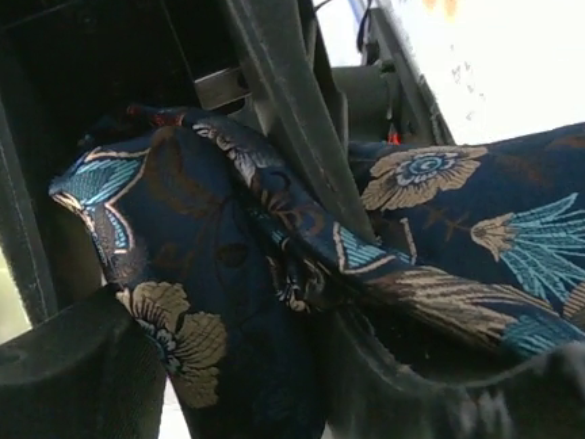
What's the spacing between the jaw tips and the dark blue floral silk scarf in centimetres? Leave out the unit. 5.2
